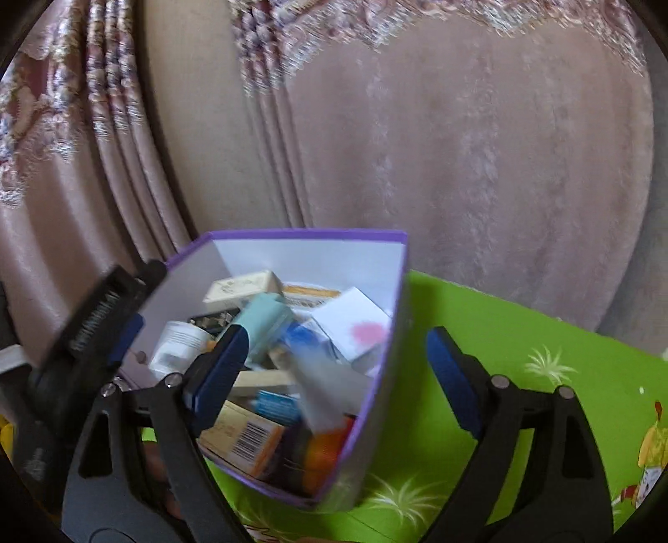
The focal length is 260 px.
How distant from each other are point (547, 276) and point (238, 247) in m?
0.60

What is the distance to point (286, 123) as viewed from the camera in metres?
0.62

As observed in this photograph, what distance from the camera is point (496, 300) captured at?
0.923 ft

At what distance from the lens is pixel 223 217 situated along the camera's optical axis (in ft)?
2.37

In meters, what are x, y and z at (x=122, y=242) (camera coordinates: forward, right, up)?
(0.474, -0.531, 0.055)

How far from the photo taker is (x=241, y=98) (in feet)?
2.03

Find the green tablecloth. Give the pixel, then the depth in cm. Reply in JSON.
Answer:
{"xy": [522, 334], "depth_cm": 22.7}

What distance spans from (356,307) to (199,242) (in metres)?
0.25

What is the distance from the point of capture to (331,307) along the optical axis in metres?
0.28

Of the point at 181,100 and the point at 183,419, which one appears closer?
the point at 183,419

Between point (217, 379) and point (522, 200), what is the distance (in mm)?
496

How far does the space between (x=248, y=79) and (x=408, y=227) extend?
0.62 m

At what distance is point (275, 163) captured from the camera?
2.347 feet

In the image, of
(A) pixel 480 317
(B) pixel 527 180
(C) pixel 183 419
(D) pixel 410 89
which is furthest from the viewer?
(D) pixel 410 89

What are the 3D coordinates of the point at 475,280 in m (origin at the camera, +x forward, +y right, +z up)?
(0.516, 0.315, -0.035)

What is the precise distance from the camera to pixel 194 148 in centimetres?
58.9

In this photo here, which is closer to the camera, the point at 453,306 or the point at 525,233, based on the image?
the point at 453,306

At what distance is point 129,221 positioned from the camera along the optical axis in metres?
0.47
